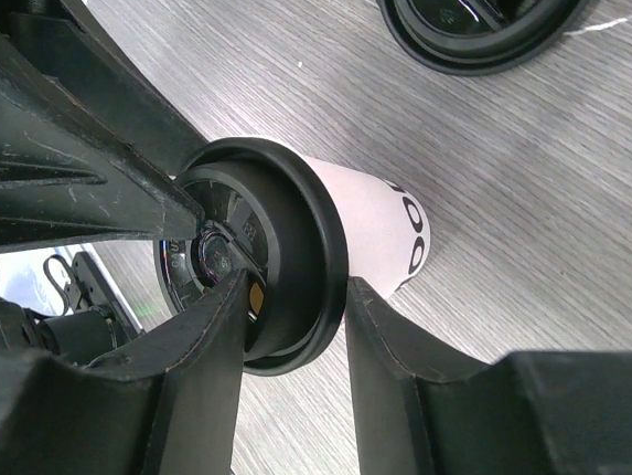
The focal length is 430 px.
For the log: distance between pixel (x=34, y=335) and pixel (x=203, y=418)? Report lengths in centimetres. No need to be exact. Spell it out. Thirty-six centimetres.
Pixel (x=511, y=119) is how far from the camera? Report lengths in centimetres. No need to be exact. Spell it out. Twenty-one centimetres.
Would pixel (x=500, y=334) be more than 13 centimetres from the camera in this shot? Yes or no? Yes.
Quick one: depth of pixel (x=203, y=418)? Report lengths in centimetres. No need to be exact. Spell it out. Eight centimetres.
